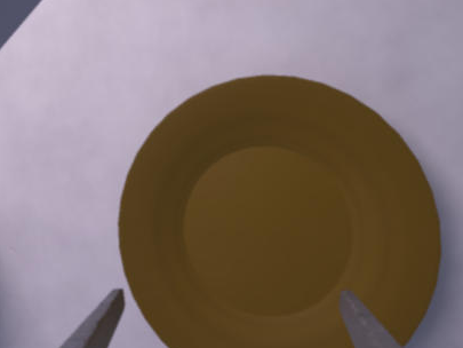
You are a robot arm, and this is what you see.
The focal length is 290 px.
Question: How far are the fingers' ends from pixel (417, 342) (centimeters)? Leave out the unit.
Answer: 14.9

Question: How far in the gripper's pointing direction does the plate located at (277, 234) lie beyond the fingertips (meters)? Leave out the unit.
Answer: 0.087

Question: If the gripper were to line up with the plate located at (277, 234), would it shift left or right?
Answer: right

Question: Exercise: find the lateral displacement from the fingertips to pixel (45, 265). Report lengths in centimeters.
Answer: left 15.9

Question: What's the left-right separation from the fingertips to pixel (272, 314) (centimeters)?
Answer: right 2.6

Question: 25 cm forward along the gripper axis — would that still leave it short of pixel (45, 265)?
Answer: No

